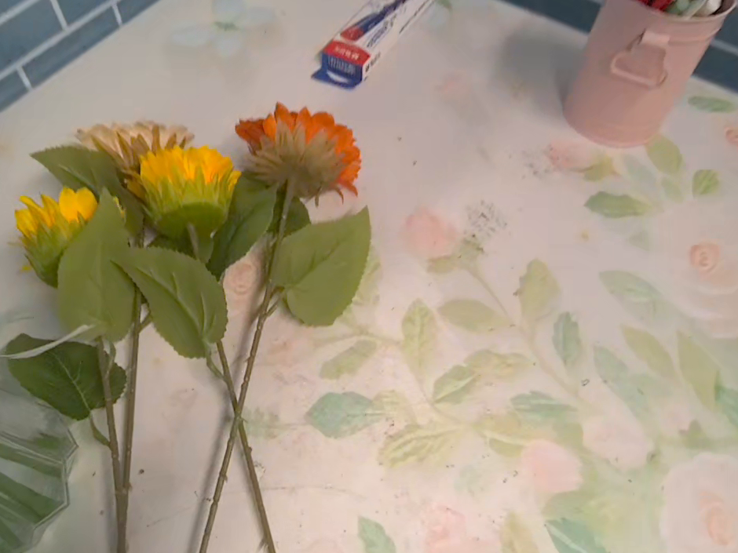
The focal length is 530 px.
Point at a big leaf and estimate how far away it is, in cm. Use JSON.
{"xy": [322, 255], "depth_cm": 39.3}
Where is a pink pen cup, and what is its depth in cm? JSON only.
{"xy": [641, 56], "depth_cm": 42.2}
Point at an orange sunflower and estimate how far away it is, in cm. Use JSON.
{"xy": [306, 154], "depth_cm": 38.8}
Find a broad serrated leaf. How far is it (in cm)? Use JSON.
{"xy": [60, 376], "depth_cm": 32.3}
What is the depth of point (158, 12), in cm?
56.5
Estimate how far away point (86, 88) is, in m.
0.504
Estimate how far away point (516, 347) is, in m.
0.386
